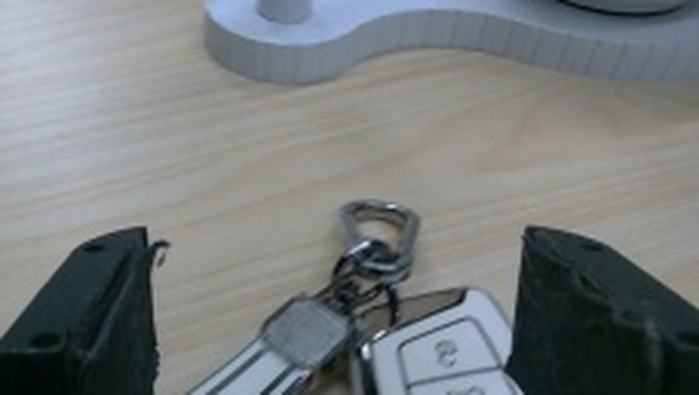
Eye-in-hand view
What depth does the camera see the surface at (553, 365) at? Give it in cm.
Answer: 9.2 centimetres.
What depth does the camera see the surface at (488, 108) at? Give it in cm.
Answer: 24.1 centimetres.
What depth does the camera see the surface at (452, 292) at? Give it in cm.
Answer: 15.7 centimetres.
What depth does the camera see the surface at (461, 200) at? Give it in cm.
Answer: 20.2 centimetres.
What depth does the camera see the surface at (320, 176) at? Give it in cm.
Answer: 20.1 centimetres.
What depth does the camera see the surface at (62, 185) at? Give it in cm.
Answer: 18.3 centimetres.
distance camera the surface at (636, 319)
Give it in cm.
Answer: 7.6 centimetres.
